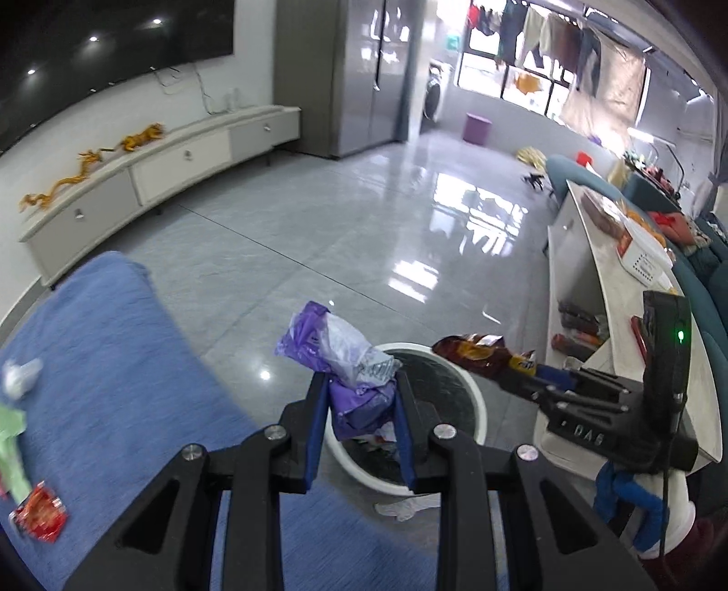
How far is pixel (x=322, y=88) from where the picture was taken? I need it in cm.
approx. 136.8 centimeters
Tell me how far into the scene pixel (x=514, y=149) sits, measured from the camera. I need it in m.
approx. 2.727 meters
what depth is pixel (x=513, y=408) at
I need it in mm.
approx. 671 millimeters
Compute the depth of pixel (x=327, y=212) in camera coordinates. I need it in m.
approx. 1.248 meters
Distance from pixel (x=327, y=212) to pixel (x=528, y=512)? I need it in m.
approx. 1.313 meters
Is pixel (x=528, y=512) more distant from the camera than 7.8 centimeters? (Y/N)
N
